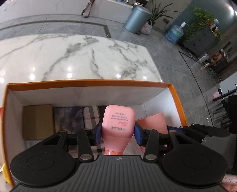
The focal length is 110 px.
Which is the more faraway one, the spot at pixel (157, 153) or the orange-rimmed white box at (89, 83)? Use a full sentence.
From the camera's viewpoint, the farther of the spot at pixel (157, 153) and the orange-rimmed white box at (89, 83) is the orange-rimmed white box at (89, 83).
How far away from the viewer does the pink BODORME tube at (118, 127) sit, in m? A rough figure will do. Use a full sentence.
The depth of the pink BODORME tube at (118, 127) is 0.13 m.
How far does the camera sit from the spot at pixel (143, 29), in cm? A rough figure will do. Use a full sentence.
The distance between the lens and the spot at pixel (143, 29) is 142 cm.
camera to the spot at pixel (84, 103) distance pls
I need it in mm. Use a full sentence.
The depth of the spot at pixel (84, 103) is 206 mm.
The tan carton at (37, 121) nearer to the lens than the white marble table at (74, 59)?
Yes
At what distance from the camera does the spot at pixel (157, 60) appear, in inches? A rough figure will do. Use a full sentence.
In this image, the depth of the spot at pixel (157, 60) is roughly 50 in.
